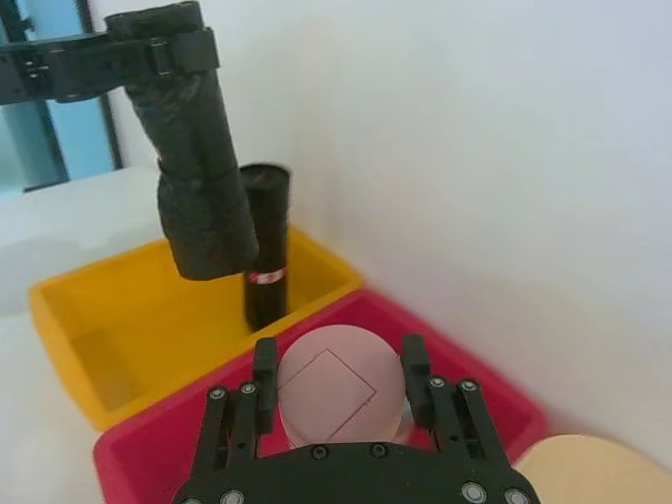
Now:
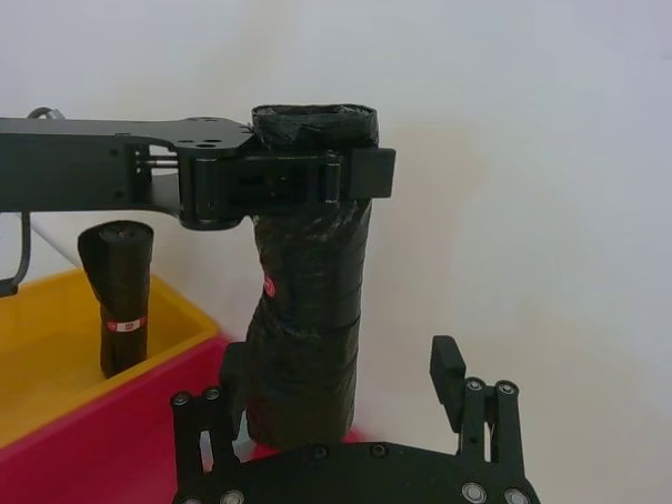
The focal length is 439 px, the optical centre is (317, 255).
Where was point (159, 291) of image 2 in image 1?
[300, 242]
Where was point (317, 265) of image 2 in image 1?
moved
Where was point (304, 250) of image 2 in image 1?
moved
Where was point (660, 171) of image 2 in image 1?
out of view
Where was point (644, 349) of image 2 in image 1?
out of view
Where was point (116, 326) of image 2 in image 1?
[257, 278]
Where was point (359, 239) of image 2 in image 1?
moved
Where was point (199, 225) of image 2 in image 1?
moved
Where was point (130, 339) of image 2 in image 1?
[272, 292]
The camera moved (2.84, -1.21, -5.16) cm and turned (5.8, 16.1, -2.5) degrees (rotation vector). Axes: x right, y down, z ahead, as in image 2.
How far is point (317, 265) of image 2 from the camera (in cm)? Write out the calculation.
Match in image 1: it moved, so can't triangulate
Depth ≈ 17.0 cm
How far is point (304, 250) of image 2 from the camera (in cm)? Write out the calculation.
Match in image 1: it moved, so can't triangulate
Depth ≈ 16.6 cm
